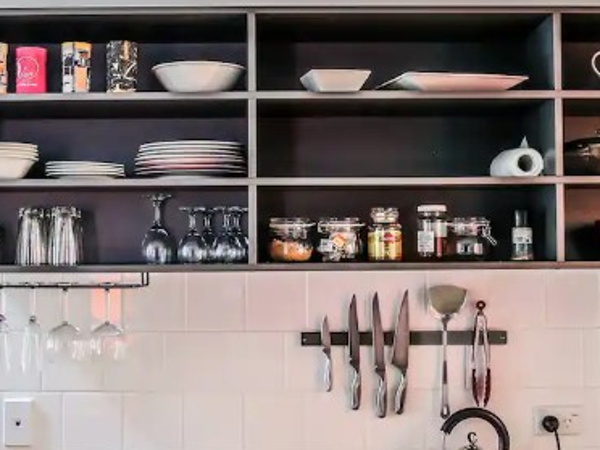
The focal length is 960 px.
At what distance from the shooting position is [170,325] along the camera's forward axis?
247cm

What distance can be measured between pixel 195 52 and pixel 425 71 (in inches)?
23.3

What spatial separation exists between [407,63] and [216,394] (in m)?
0.98

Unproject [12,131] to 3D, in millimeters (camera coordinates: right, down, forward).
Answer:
(-743, -242, 2476)

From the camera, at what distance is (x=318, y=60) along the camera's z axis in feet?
8.20

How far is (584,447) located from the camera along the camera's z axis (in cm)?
250

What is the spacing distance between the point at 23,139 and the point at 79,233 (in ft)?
1.11

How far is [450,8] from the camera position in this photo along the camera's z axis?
2.20 metres

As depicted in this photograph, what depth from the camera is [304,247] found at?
7.38 feet

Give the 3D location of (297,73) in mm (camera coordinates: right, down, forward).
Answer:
(-7, -395, 2506)

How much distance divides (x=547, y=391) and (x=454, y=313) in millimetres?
316

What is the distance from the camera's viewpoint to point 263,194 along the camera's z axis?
7.83ft

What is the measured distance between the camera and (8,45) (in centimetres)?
234

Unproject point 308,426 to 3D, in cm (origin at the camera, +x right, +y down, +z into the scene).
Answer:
(2, 52, 248)

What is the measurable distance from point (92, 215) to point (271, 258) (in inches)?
20.6

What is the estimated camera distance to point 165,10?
7.18ft

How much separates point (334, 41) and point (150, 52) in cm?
48

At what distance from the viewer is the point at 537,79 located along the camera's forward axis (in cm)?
233
